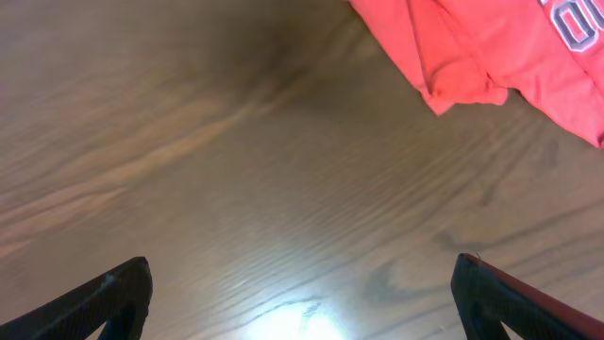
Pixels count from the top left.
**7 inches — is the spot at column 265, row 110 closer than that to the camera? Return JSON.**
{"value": false}

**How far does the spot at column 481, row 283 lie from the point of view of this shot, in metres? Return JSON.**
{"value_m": 0.080}

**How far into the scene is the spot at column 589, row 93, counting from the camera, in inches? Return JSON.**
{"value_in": 11.3}

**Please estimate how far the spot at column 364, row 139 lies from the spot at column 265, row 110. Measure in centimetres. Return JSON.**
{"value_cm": 10.0}

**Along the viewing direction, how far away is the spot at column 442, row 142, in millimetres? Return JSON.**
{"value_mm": 291}

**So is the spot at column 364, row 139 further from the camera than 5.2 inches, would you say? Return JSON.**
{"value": true}

